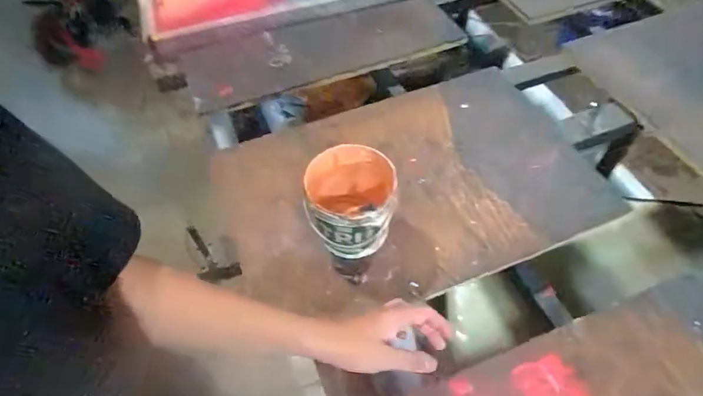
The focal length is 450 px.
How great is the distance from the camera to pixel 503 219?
708 millimetres

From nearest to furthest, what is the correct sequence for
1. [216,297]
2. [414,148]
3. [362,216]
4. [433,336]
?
1. [216,297]
2. [433,336]
3. [362,216]
4. [414,148]

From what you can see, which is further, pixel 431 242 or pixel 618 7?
pixel 618 7

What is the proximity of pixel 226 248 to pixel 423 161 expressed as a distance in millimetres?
362

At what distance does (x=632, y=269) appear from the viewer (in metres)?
1.276

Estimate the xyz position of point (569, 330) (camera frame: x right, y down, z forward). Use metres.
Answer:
(0.296, 0.180, 0.612)

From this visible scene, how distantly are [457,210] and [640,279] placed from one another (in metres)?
0.862

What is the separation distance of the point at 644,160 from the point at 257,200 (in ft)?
6.011

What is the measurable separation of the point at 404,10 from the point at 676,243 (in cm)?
101.6

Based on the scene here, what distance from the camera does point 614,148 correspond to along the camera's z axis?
158.9cm

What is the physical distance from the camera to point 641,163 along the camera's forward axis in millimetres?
1912

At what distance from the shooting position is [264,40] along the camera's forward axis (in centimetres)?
102.7

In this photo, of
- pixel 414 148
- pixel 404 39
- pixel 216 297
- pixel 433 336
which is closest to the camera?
pixel 216 297

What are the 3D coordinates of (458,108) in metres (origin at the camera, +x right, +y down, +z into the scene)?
(0.212, -0.177, 0.889)

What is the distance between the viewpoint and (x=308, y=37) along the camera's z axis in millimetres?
1027

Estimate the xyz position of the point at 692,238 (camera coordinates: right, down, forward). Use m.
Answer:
(0.973, 0.117, 1.285)

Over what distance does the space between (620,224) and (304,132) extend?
3.261 feet

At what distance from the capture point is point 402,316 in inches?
18.17

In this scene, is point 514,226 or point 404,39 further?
point 404,39

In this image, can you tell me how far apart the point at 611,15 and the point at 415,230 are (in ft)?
6.738

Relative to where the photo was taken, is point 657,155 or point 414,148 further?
point 657,155

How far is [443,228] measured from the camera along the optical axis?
70.6cm

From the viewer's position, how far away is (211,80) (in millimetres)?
968
